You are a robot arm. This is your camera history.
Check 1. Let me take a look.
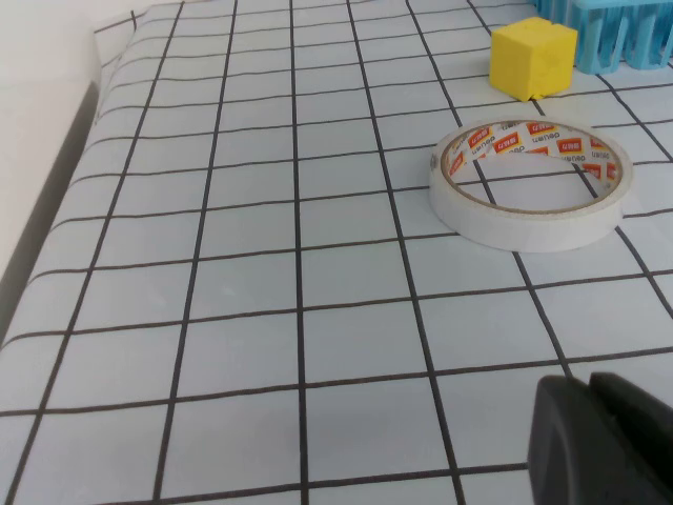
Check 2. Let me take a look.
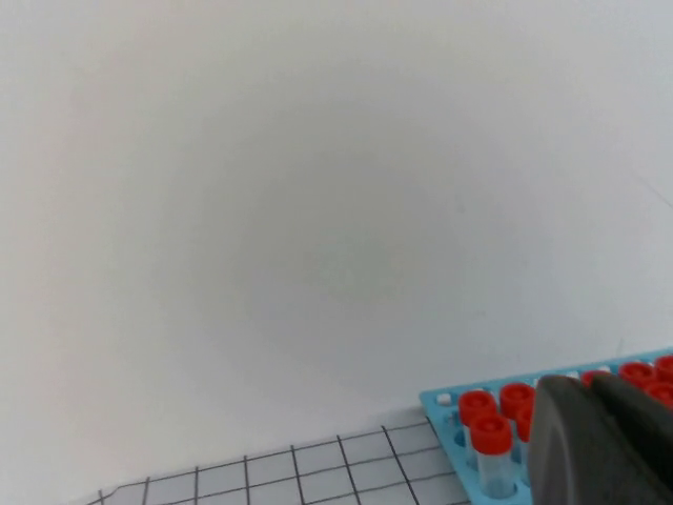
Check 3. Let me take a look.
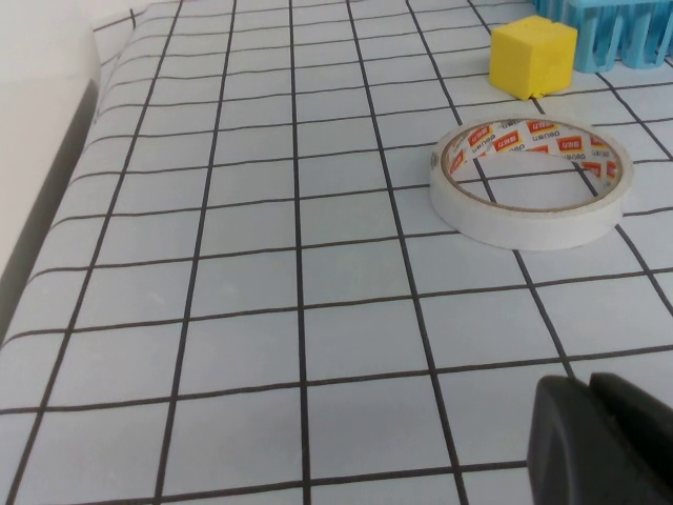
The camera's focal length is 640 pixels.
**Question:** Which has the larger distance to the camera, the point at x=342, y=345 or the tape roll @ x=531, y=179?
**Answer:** I'd go with the tape roll @ x=531, y=179.

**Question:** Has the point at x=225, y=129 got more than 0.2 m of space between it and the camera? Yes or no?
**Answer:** Yes

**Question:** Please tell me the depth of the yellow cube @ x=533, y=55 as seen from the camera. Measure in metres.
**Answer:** Estimated at 0.417 m.

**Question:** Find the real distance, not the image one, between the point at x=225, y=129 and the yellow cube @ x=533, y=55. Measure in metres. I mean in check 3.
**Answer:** Roughly 0.208 m in a straight line.

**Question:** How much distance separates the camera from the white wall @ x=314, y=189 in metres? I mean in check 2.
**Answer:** Close to 0.591 m.

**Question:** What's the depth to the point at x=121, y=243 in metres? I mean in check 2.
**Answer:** The depth is 0.580 m.

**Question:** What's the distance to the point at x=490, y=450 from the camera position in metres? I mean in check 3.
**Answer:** Estimated at 0.231 m.

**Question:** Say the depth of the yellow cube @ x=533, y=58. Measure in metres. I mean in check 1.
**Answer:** 0.417 m, roughly.

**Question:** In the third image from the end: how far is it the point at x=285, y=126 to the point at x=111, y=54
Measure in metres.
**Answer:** Around 0.324 m.

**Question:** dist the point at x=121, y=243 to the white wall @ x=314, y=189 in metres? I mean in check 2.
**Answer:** Somewhere around 0.181 m.

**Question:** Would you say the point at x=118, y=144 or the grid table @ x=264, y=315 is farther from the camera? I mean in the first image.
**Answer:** The point at x=118, y=144 is further away.

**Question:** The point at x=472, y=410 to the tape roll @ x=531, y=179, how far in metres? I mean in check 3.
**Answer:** Somewhere around 0.168 m.

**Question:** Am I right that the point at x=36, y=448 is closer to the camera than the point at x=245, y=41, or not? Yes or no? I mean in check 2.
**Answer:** No

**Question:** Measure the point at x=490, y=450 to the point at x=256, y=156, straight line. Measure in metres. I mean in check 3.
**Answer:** My estimate is 0.244 m.

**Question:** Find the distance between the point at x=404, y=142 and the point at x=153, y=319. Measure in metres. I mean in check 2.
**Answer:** The distance is about 0.288 m.

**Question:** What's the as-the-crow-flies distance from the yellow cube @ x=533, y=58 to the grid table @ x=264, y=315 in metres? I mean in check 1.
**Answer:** Around 0.256 m.

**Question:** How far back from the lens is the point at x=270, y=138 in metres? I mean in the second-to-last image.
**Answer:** Estimated at 0.572 m.

